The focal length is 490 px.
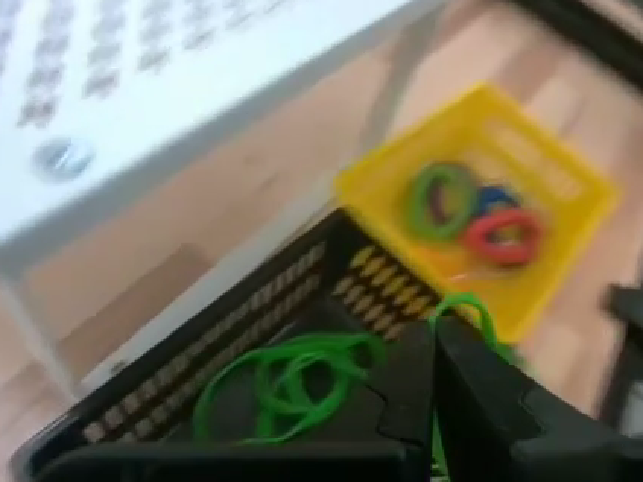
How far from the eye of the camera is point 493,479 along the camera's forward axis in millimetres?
61

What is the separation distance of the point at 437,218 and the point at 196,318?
0.169 metres

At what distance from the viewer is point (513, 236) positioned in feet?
0.967

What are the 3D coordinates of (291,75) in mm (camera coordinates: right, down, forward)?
(-8, -49, 148)

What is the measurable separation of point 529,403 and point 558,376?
239 millimetres

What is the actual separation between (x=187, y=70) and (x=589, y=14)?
0.528 m

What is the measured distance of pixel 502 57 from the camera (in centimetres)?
44.0

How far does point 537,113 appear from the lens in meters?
0.406

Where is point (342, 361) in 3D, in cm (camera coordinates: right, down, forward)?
(1.1, 5.8, 23.7)

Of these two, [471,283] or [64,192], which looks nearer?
[64,192]

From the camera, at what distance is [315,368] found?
239mm

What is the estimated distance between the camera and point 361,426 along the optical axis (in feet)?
0.199

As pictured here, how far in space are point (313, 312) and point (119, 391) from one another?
108 millimetres

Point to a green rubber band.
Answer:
[300, 377]

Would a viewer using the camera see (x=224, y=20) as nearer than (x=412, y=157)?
Yes

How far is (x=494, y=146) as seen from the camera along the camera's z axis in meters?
0.322

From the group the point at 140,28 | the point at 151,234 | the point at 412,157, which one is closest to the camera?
the point at 140,28

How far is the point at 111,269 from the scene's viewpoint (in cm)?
25.0
